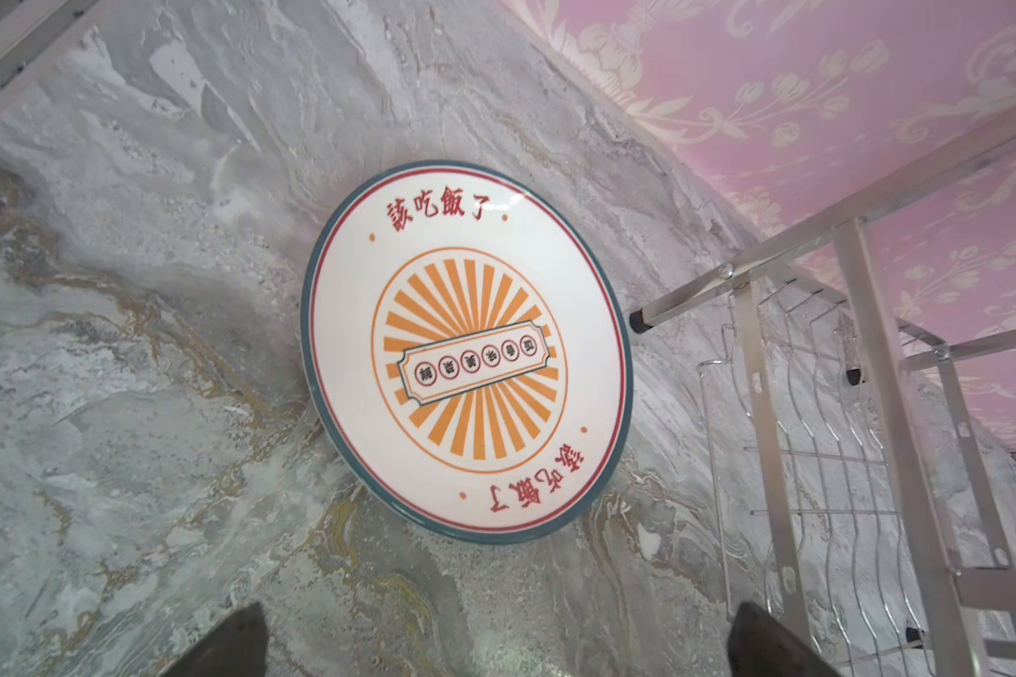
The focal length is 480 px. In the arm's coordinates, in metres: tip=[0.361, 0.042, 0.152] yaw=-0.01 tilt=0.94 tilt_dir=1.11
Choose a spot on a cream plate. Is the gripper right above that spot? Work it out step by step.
Cream plate: pixel (467, 352)
Spot straight below the gripper: (334, 580)
Gap right in the picture ~ 0.060 m
Gap up in the picture ~ 0.109 m
Picture right, in the arm's axes = (cos(yaw), sin(yaw)) = (cos(-0.01), sin(-0.01)) = (1.000, -0.010)
Picture up, in the arm's axes = (-sin(yaw), cos(yaw)) = (0.010, 1.000)
Move = gap right * picture right + gap up * picture up = 0.060 * (1.000, -0.010) + 0.109 * (0.010, 1.000) = (0.061, 0.108) m
Goal = tip + move = (0.361, 0.042) + (0.061, 0.108) = (0.422, 0.150) m
Distance to move = sqrt(0.061**2 + 0.108**2) = 0.124 m
Lined up (within 0.02 m)? 0.124 >= 0.02, so no
